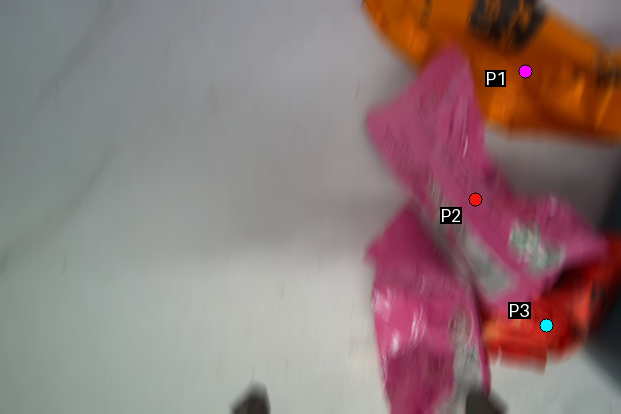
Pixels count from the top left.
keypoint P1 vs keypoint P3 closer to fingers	Keypoint P3.
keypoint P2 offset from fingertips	5 centimetres to the right / 5 centimetres up / 4 centimetres forward.
